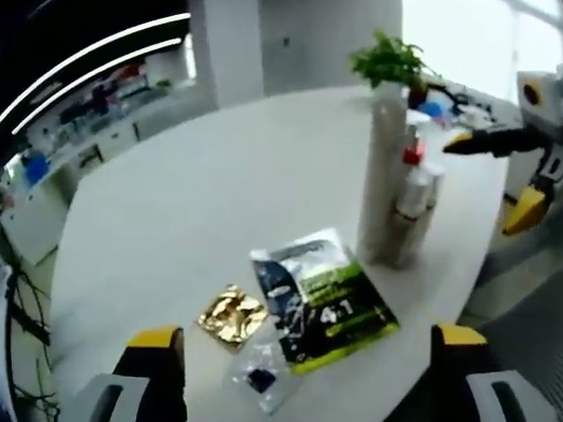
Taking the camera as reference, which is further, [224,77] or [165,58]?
[165,58]

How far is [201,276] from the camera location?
0.266 metres

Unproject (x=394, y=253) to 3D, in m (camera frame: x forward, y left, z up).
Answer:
(0.225, -0.123, -0.045)

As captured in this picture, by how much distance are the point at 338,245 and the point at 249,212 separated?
0.488 ft

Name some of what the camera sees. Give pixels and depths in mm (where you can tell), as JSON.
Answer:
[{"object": "green-black sachet", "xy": [328, 295], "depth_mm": 223}, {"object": "red collar", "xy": [413, 156], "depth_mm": 196}, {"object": "potted plant", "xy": [393, 60], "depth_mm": 733}, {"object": "tall white tube", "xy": [386, 162], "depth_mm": 170}, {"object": "small clear sachet", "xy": [261, 373]}, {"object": "gold sachet", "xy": [232, 315], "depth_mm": 220}]

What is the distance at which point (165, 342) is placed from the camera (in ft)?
0.259

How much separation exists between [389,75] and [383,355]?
0.960m

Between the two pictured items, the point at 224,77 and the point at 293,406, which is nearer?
the point at 293,406

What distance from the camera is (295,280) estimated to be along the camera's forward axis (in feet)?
0.803

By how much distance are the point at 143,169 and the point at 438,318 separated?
2.438 feet

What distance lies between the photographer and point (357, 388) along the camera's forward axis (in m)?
0.146

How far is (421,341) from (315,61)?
297.8cm

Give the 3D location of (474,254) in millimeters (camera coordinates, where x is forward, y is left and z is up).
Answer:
(233, -272, -55)

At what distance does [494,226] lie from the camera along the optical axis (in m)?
0.264

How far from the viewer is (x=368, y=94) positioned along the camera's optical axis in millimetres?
1108

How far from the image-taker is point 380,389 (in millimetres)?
140

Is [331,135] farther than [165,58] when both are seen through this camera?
No

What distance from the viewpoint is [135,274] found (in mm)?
277
